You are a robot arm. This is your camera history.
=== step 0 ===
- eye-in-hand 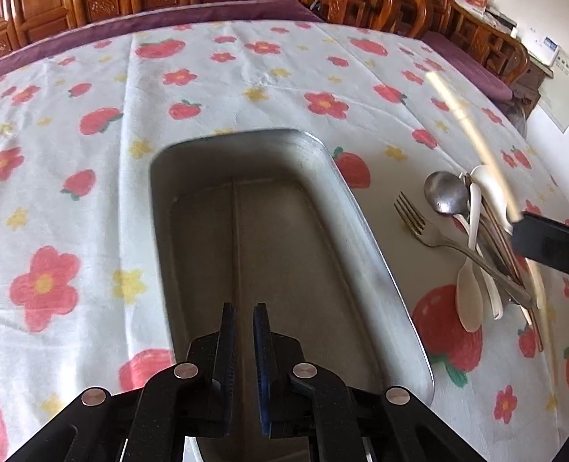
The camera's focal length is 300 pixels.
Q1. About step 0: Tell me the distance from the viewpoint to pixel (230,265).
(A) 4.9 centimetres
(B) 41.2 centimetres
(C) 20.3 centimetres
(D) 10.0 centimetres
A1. (C) 20.3 centimetres

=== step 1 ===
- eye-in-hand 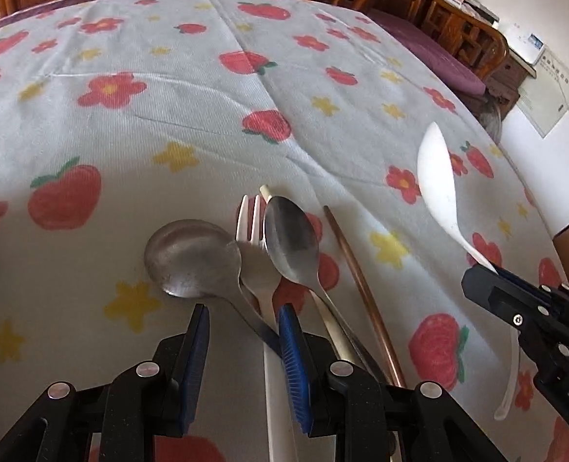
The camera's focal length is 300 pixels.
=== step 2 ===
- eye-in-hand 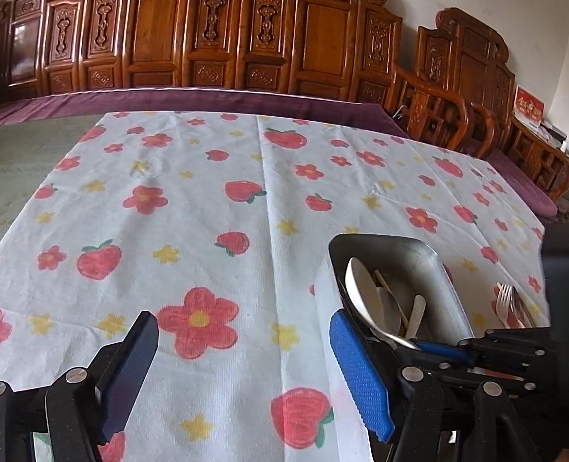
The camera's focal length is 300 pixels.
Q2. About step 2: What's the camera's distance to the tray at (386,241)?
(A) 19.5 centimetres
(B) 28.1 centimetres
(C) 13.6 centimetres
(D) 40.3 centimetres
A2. (B) 28.1 centimetres

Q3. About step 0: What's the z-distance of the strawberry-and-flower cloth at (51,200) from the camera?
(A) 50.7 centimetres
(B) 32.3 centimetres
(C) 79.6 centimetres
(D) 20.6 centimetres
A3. (D) 20.6 centimetres

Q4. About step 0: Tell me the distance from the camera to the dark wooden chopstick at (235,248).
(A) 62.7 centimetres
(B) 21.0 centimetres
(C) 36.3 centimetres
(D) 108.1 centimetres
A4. (B) 21.0 centimetres

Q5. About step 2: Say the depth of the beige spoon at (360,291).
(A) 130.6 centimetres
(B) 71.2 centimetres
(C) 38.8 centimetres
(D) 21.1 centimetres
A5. (D) 21.1 centimetres

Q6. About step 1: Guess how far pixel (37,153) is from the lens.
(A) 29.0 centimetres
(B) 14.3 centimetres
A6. (B) 14.3 centimetres

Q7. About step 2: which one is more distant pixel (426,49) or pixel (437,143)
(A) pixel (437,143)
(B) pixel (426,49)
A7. (B) pixel (426,49)

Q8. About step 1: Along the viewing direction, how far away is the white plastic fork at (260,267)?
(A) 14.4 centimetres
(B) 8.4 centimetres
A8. (A) 14.4 centimetres

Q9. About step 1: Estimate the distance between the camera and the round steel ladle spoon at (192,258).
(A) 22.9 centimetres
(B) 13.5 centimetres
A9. (B) 13.5 centimetres

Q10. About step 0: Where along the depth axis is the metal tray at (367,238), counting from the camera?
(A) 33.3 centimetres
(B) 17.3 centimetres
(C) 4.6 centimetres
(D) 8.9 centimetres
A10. (B) 17.3 centimetres

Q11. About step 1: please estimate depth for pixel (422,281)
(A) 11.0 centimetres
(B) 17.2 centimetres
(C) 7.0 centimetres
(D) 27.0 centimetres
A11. (B) 17.2 centimetres

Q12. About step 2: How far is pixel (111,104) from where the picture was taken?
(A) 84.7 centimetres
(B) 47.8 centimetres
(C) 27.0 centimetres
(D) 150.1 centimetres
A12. (A) 84.7 centimetres

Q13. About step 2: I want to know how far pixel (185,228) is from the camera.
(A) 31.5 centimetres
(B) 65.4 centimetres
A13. (A) 31.5 centimetres

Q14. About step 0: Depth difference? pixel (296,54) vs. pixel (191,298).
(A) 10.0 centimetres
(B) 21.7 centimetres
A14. (B) 21.7 centimetres

